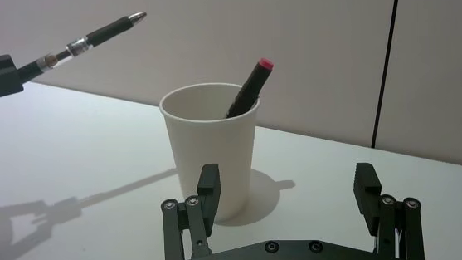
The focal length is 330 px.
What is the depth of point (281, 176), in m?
0.376
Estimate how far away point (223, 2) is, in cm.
43.8
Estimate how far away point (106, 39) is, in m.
0.281
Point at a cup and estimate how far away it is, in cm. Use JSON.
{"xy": [203, 137], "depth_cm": 25.5}
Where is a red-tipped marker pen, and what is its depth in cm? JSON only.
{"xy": [245, 99], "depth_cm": 29.1}
